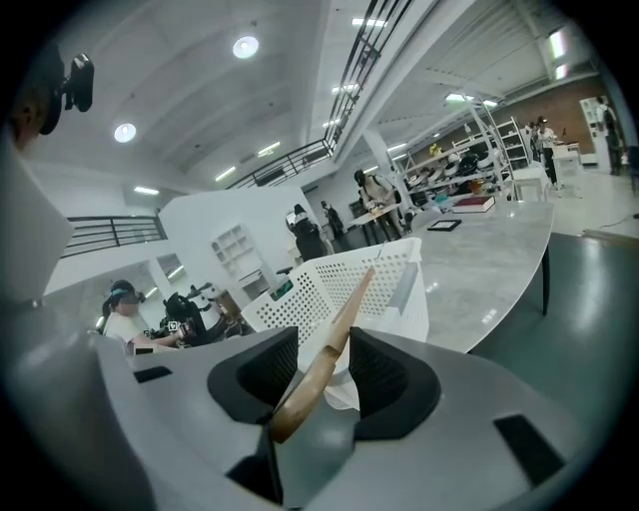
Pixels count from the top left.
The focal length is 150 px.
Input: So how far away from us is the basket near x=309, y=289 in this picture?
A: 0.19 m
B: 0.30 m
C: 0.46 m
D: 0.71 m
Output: C
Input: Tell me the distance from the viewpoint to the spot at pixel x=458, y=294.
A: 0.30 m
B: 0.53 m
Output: A
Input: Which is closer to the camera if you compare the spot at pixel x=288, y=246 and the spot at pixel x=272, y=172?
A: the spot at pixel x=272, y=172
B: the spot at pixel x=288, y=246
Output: B
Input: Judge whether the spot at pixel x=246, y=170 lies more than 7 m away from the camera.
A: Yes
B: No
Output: B
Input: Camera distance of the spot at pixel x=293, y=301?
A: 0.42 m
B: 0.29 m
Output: A
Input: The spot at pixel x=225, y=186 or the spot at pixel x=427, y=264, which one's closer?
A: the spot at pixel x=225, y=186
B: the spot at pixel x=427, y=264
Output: B
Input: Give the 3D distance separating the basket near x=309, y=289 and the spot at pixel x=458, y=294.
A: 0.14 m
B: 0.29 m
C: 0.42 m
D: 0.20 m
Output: C
